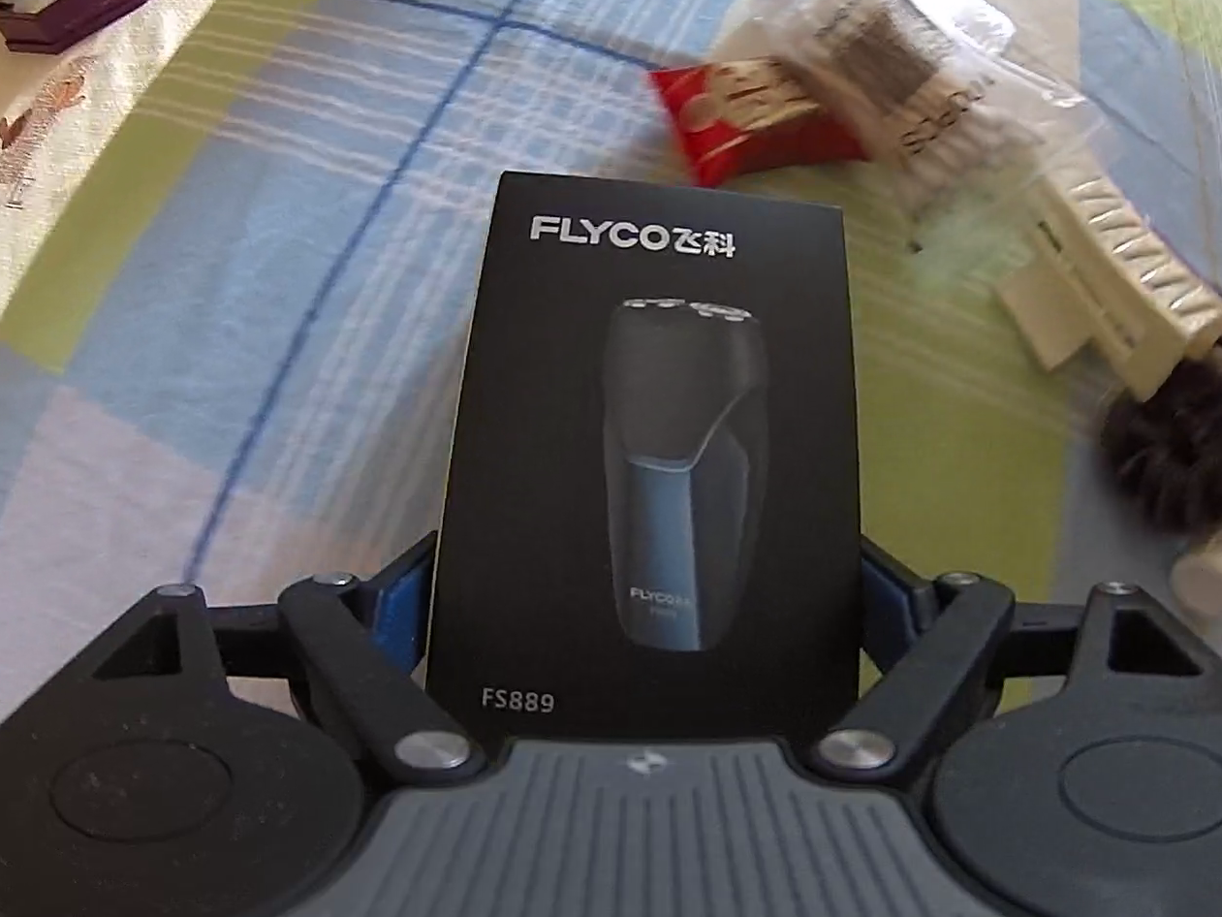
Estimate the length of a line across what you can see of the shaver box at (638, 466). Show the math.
True size ~ 7.3 cm
Endpoints: (451, 453), (858, 482)
Apparent size = sqrt((858 - 451)**2 + (482 - 453)**2) = 408 px
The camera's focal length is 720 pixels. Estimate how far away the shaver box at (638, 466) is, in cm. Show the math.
Distance from the camera = focal length * true size / apparent size = 720 * 7.3 / 408 = 12.9 cm
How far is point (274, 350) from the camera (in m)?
0.182
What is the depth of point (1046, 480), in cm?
18.8
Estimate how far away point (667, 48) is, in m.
0.232
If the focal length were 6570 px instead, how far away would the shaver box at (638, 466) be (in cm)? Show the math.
Distance from the camera = focal length * true size / apparent size = 6570 * 7.3 / 408 = 117.6 cm
